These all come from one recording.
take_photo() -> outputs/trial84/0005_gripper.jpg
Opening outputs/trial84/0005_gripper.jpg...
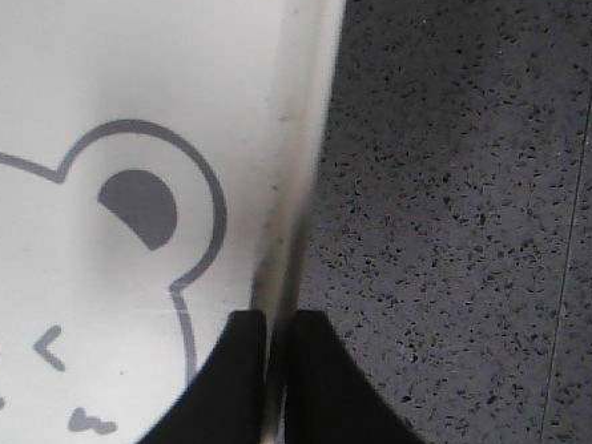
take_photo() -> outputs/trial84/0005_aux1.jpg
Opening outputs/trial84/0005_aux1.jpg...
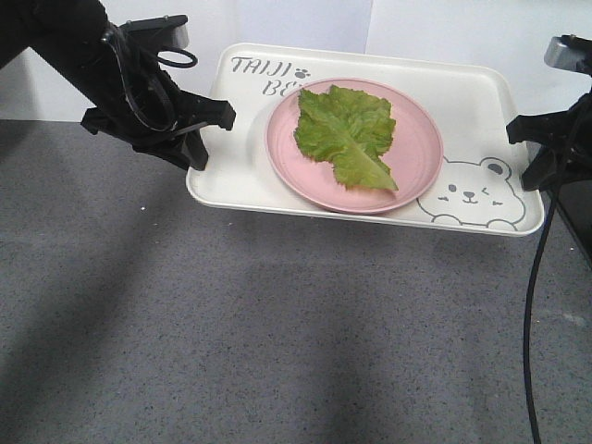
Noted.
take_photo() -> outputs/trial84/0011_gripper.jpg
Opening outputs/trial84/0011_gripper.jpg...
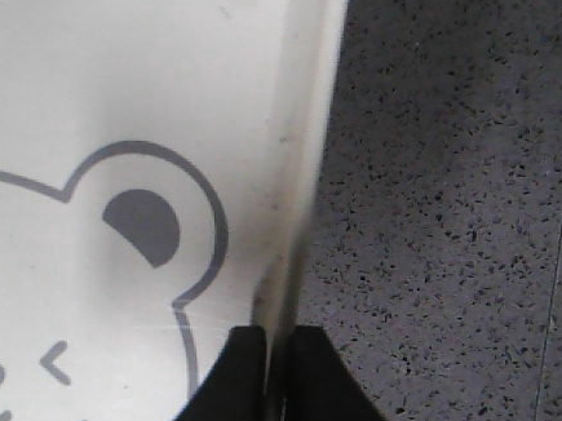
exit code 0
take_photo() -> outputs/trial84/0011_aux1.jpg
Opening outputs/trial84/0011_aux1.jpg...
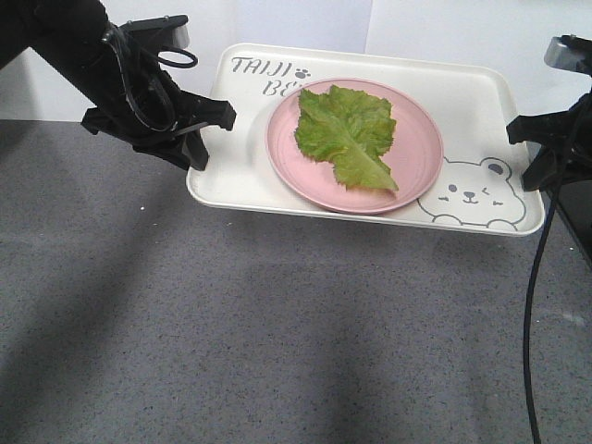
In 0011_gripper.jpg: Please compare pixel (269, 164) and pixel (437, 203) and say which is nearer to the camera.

pixel (269, 164)

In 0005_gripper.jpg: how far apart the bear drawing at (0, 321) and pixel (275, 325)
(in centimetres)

6.2

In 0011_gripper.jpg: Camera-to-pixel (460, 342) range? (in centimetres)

26.0

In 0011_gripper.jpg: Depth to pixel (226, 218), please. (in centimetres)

13.8

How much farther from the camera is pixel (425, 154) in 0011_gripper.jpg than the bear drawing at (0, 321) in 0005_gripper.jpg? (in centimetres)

11.9

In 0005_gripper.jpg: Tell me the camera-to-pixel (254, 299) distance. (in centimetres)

14.0

